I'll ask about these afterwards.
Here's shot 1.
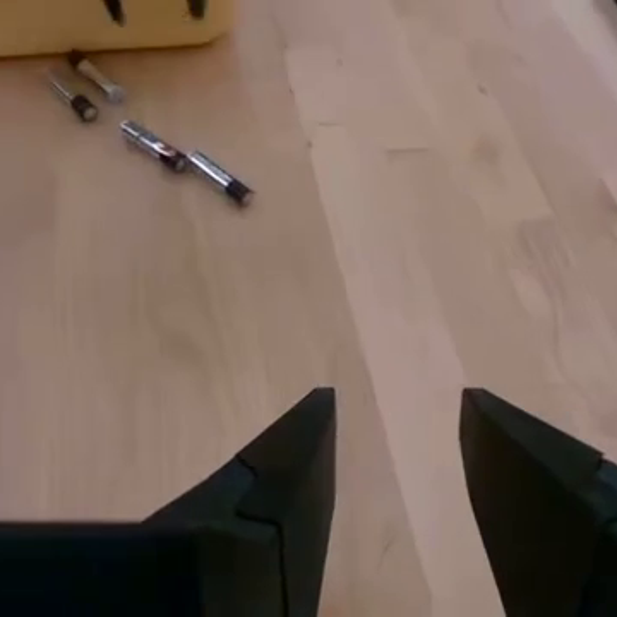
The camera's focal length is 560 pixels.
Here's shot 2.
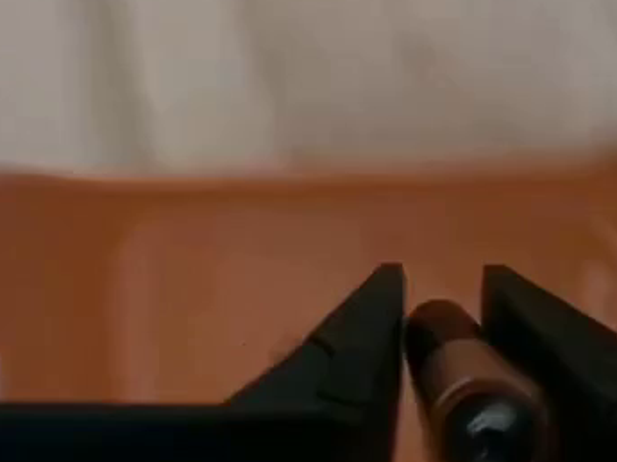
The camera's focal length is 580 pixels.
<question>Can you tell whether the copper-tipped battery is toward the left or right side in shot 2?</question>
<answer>right</answer>
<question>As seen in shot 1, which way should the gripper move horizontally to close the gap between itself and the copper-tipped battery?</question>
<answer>left</answer>
